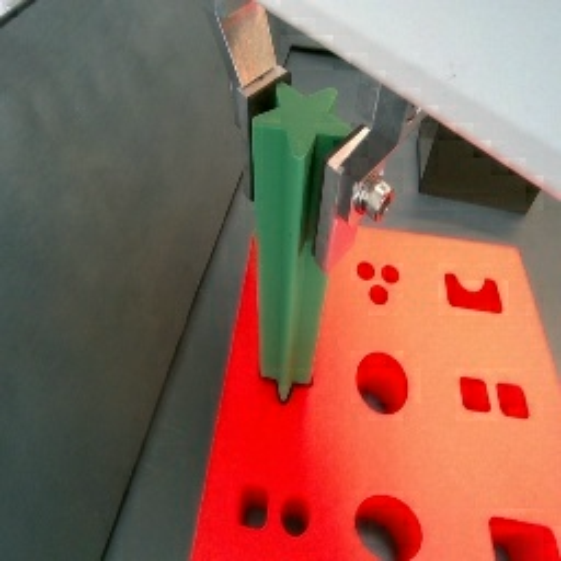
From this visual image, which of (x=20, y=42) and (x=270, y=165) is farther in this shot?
(x=20, y=42)

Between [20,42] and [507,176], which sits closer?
[20,42]

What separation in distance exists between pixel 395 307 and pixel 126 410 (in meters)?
0.213

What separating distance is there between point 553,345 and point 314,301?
0.887ft

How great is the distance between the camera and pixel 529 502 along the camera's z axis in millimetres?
199

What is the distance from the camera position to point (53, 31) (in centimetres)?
27.2

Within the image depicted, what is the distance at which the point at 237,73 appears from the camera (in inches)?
4.73

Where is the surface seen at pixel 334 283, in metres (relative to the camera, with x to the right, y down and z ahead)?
(0.048, 0.000, 0.276)

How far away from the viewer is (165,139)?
33.4 centimetres

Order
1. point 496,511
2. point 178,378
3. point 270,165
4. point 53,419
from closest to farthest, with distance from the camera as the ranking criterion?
point 270,165 < point 496,511 < point 53,419 < point 178,378

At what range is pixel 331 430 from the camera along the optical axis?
0.220 m

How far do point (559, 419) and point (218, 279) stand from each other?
0.915ft

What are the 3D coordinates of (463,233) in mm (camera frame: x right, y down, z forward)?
(206, -40, 371)

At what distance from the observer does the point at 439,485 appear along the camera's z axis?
0.670 feet

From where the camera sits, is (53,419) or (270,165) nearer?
(270,165)

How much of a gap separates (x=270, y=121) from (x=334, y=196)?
0.030 m

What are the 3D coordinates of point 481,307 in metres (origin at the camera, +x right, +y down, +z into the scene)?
(0.170, 0.015, 0.279)

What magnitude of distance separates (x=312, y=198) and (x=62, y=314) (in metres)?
0.197

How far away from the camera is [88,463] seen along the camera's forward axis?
0.231 metres

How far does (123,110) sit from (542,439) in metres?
0.371

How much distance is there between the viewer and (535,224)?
0.375 metres

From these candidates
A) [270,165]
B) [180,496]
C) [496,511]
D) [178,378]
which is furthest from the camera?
[178,378]

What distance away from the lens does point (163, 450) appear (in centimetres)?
26.4
